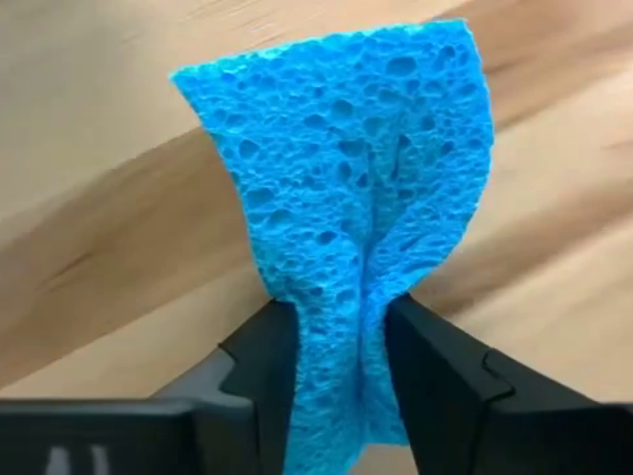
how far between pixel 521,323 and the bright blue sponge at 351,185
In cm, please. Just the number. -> 7.6
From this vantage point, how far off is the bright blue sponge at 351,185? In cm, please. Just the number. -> 9.8
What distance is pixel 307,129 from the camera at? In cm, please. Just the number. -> 9.3
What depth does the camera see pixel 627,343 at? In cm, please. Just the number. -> 13.6
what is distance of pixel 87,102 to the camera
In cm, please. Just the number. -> 12.7
